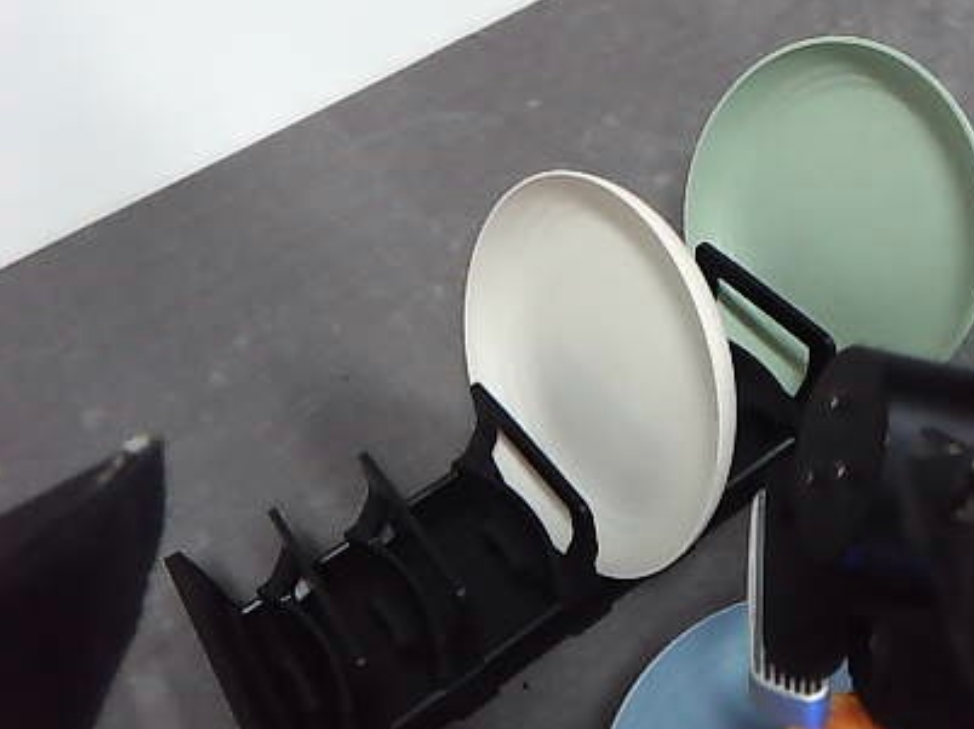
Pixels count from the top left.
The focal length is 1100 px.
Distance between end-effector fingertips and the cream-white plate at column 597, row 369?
43.4 cm
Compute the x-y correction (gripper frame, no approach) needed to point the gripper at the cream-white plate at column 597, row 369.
2.9 cm to the right, 18.4 cm down
